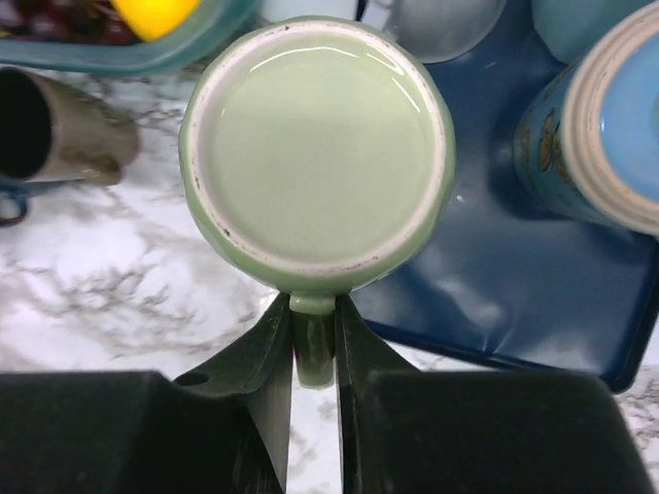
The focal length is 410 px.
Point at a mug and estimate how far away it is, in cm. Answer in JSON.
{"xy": [316, 149], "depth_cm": 11.2}
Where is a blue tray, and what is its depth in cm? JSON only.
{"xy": [516, 285], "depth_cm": 26.3}
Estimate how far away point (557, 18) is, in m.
0.210
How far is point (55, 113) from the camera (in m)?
0.231
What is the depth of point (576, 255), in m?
0.252
